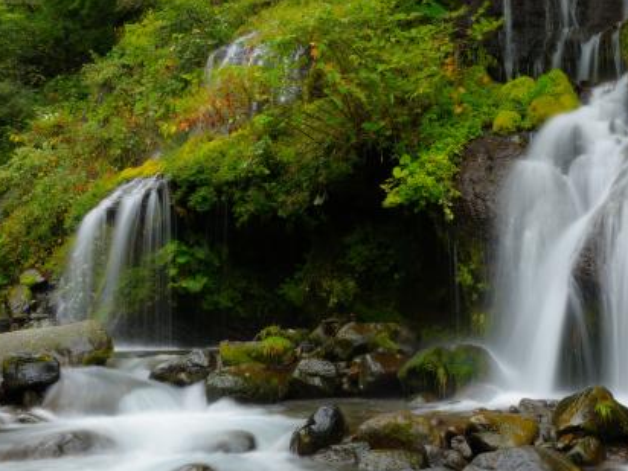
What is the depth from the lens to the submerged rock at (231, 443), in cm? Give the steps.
Edges: (211, 445), (257, 445)
Physical size across the view ≈ 36.5 cm
Size in the image = 257 - 211 = 46 px
Focal length ≈ 780 px
Distance from the camera = focal length · physical size / size in the image = 780 · 36.5 / 46 = 618.9 cm
